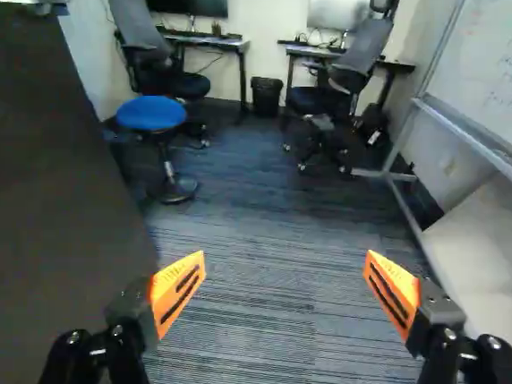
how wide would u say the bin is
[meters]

0.310 meters.

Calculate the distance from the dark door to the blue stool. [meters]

0.779 meters.

